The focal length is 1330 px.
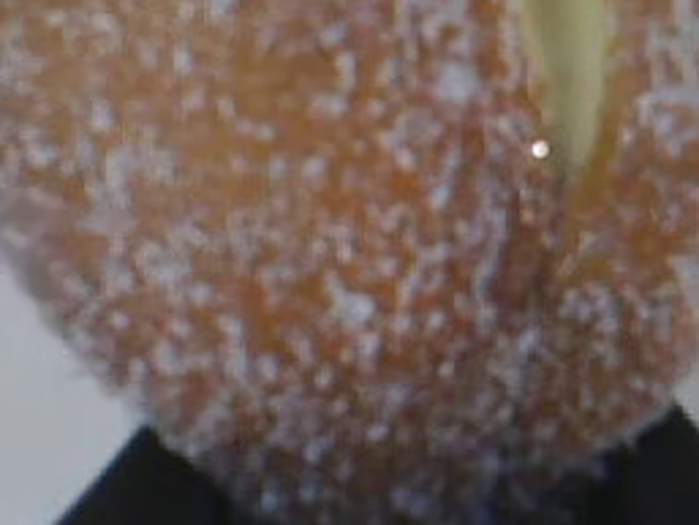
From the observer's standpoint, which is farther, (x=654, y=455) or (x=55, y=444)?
(x=55, y=444)

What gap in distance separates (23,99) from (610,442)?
4.6 cm

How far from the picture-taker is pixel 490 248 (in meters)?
0.083

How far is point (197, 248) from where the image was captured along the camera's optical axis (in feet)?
0.274

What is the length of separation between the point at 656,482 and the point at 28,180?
0.151 feet

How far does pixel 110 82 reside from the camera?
3.20 inches

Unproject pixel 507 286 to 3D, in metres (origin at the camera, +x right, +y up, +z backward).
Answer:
(0.010, -0.002, -0.084)

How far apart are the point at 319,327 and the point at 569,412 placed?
1.9 centimetres

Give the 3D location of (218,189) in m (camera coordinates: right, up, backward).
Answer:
(-0.008, 0.004, -0.082)

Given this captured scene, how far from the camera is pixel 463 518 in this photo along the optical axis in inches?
3.62

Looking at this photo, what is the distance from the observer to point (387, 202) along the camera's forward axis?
8.1cm

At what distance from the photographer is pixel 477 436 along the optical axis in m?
0.089

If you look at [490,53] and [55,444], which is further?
[55,444]

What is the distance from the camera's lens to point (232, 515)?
0.308 feet

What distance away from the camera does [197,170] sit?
0.082 m

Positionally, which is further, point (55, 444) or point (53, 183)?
point (55, 444)

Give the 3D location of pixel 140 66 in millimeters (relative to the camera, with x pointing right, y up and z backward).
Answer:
(-13, 12, -81)

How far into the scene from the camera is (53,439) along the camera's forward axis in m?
0.149

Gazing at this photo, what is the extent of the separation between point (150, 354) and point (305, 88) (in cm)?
2.0

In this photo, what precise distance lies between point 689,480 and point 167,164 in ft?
0.135

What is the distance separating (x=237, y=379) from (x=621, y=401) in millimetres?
26
